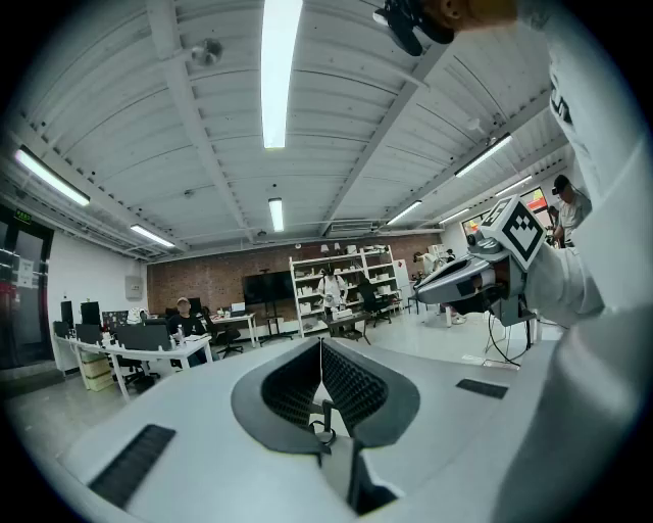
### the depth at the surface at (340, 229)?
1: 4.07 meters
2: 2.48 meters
1

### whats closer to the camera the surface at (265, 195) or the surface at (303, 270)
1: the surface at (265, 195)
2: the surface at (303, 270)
1

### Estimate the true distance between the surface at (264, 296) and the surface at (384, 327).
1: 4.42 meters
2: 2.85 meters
2

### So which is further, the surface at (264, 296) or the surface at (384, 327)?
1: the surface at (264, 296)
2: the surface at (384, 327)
1

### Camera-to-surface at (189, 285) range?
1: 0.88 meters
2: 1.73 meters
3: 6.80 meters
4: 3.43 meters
4

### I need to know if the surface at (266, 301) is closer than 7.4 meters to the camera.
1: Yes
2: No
1

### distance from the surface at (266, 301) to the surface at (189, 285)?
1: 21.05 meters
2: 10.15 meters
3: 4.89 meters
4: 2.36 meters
4

